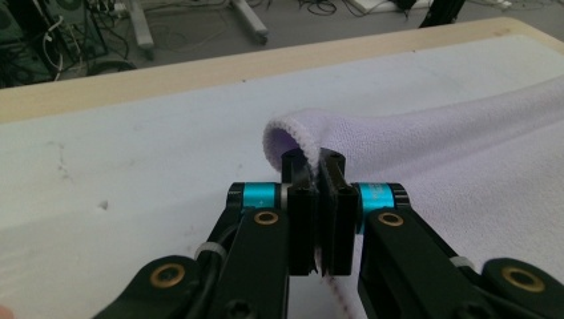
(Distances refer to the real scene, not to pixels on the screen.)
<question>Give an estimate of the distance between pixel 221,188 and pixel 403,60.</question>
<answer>around 0.247 m</answer>
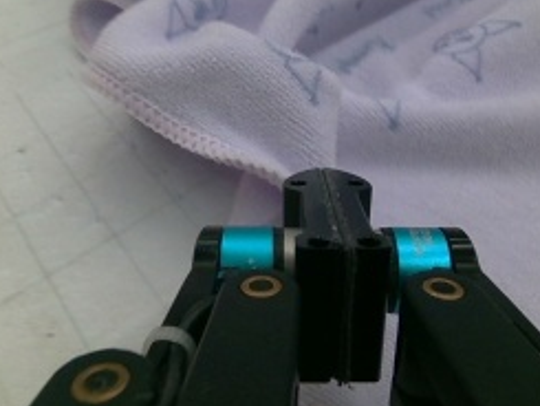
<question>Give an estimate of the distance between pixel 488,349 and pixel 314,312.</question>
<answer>around 0.029 m</answer>
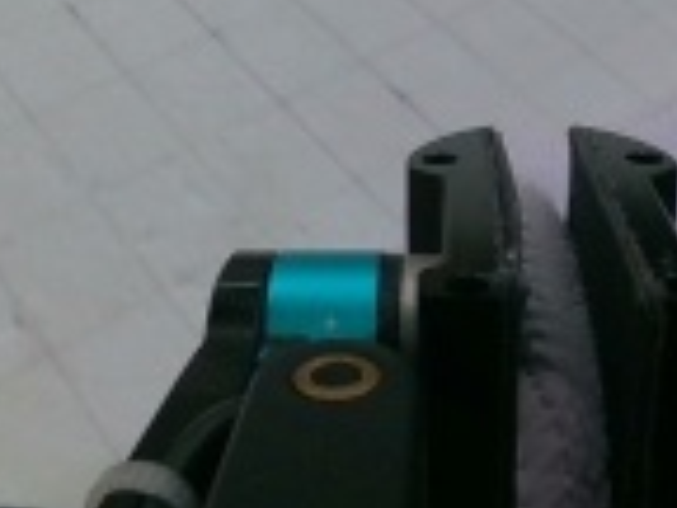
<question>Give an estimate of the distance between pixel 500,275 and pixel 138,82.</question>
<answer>around 0.134 m</answer>
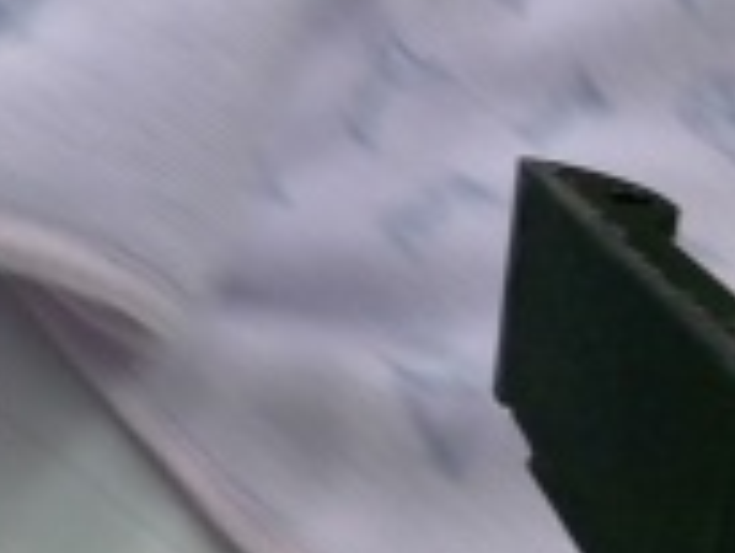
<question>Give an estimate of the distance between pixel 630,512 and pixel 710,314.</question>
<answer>around 0.015 m</answer>
